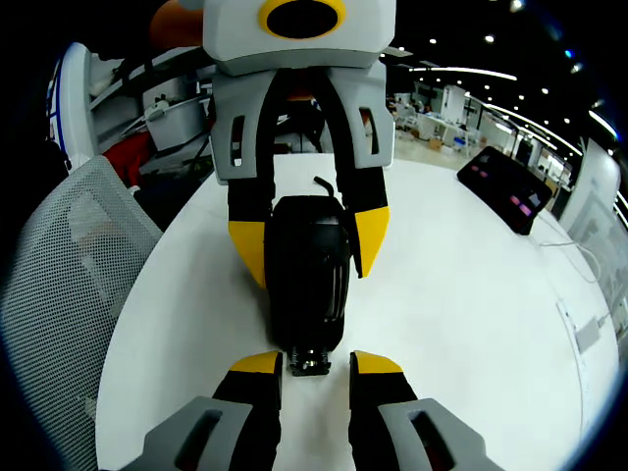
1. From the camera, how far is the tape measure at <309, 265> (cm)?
10.1 centimeters
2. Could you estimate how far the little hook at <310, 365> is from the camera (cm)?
11.6 centimeters
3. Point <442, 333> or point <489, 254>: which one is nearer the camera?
point <442, 333>
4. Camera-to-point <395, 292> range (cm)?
17.5 centimeters
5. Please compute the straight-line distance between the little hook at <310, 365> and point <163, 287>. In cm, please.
16.5 centimeters
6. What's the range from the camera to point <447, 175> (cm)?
42.8 centimeters
